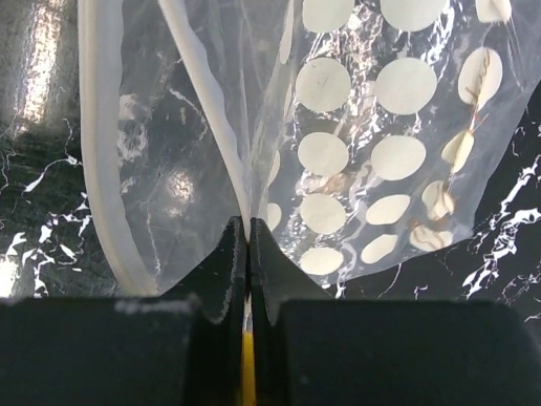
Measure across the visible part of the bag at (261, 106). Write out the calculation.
Physical span ≈ 29.6 cm
Opposite edges: (81, 106), (524, 106)
Apparent span = 524 - 81 = 443 px
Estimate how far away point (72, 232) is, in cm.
28.5
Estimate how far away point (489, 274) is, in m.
0.345
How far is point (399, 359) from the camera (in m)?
0.031
